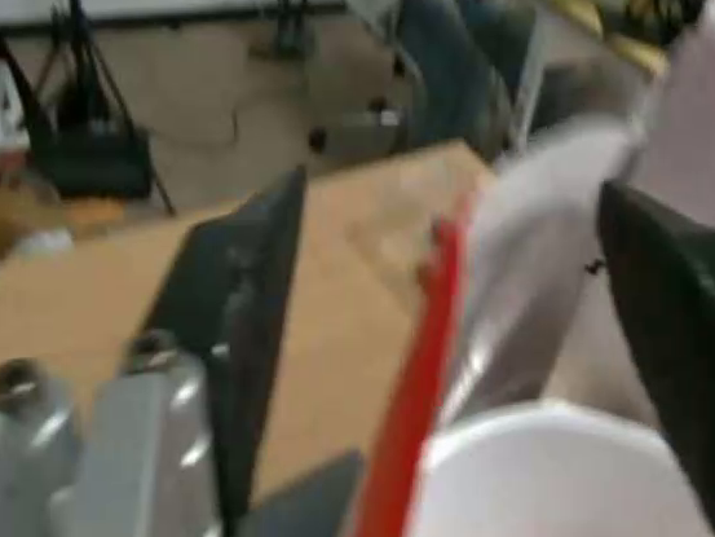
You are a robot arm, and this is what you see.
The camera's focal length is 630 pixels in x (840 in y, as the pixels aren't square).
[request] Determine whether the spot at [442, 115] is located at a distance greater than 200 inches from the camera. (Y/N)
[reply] N.
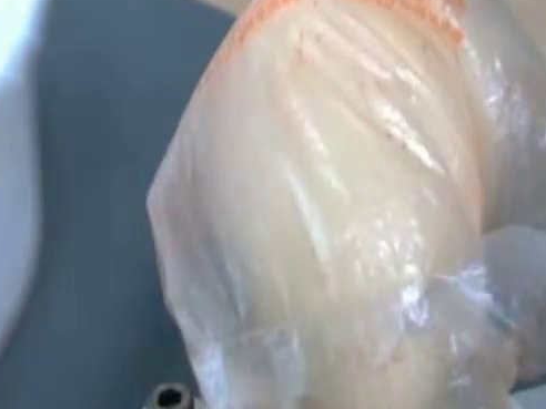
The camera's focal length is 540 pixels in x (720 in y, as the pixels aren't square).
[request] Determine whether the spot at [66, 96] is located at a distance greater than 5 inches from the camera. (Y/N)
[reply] Y.
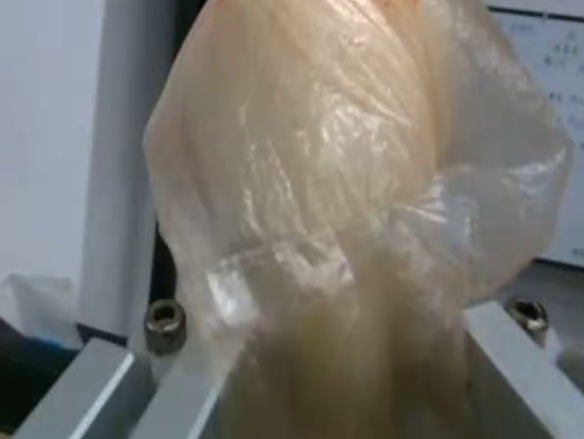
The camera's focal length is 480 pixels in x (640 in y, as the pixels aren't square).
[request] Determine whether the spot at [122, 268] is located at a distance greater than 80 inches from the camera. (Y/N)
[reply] N.
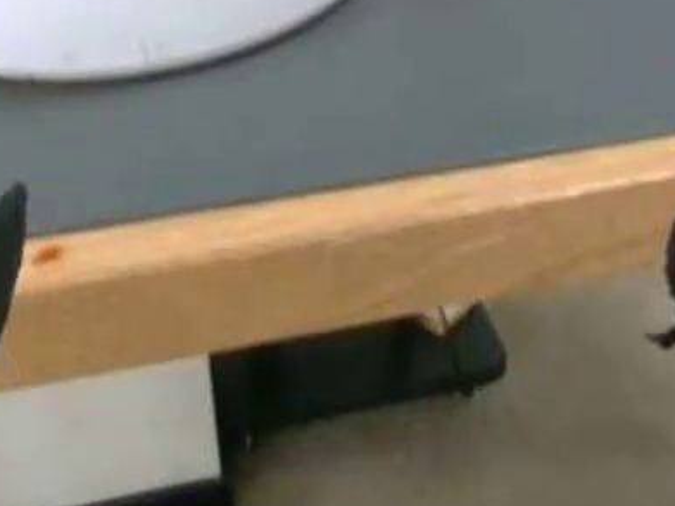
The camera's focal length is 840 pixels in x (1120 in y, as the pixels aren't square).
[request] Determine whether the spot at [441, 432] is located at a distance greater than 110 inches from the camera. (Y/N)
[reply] N.
